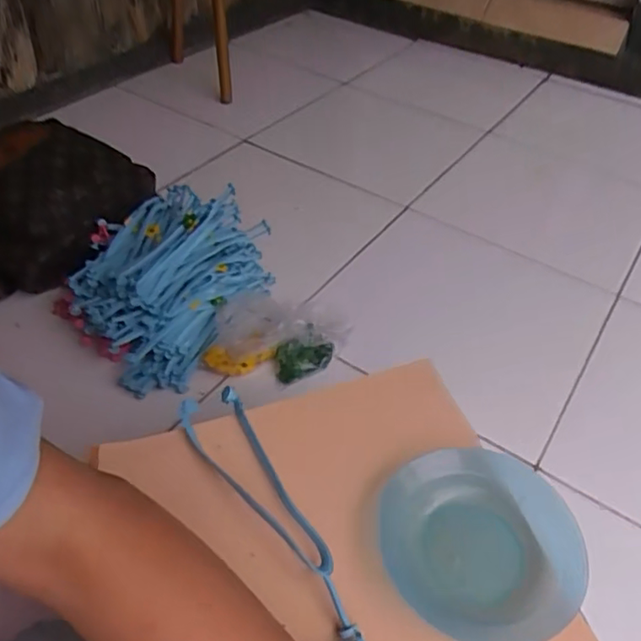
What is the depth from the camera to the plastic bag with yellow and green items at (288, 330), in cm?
81.0
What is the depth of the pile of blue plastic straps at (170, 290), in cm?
82.0
